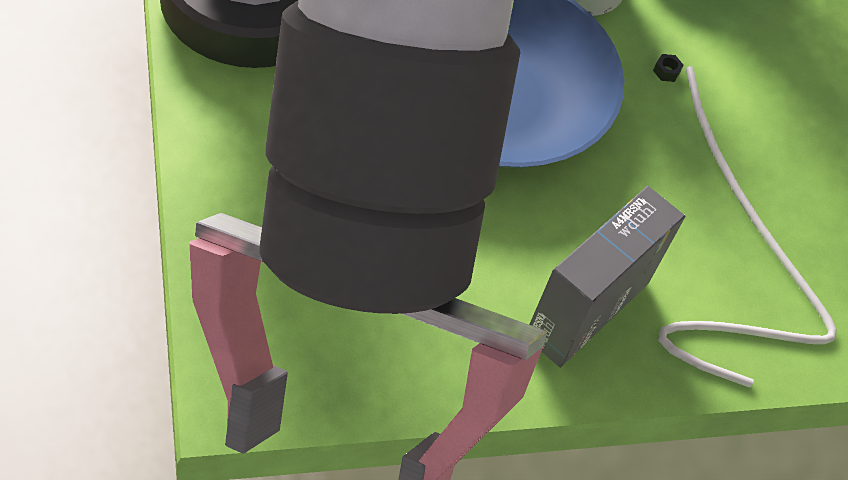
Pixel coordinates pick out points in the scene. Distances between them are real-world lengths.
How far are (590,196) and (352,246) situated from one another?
0.428 meters

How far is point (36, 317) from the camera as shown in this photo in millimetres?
1421

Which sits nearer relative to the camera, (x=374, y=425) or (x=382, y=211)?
(x=382, y=211)

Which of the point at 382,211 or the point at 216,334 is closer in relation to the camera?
the point at 382,211

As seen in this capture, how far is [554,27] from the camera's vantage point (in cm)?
87.0

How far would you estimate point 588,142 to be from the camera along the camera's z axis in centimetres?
80.1

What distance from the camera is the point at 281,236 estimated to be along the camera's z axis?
1.385 feet

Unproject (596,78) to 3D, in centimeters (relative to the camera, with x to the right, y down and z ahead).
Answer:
(10.8, -10.1, 84.8)

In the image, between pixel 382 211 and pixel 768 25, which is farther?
pixel 768 25

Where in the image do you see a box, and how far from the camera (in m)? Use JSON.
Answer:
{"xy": [605, 274], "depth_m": 0.701}

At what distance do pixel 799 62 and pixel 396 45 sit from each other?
0.586m

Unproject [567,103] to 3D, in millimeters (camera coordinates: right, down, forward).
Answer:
(90, -86, 848)

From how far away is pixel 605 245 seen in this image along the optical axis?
71.1 centimetres

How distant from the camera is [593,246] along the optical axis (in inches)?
27.93

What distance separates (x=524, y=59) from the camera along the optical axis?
0.867 m

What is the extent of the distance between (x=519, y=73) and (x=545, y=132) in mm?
49

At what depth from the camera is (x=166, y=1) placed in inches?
32.36

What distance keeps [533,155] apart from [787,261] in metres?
0.164
